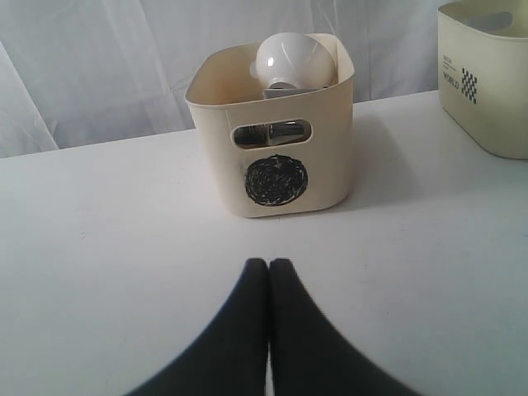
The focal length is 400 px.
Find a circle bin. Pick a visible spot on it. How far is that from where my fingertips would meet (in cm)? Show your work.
Where the fingertips would meet: at (268, 287), depth ≈ 12.0 cm
Circle bin: at (301, 175), depth ≈ 41.9 cm
Ahead = object depth - fingertip depth = 41.9 - 12.0 = 29.9 cm
Right of the fingertips ≈ 3.8 cm
Down from the fingertips ≈ -3.6 cm
Total distance = √(ahead² + right² + down²) = √(29.9² + 3.8² + (-3.6)²) = 30.4 cm
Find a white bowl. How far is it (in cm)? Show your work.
Pixel: (292, 59)
Edges: (256, 61), (332, 61)
Size in the image = 332 - 256 = 76 px
Actual size ≈ 10.2 cm
Distance = focal length · actual size / size in the image = 400 · 10.2 / 76 = 53.7 cm
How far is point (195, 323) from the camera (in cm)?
34.3
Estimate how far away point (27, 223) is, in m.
0.539
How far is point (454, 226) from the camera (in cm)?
39.7
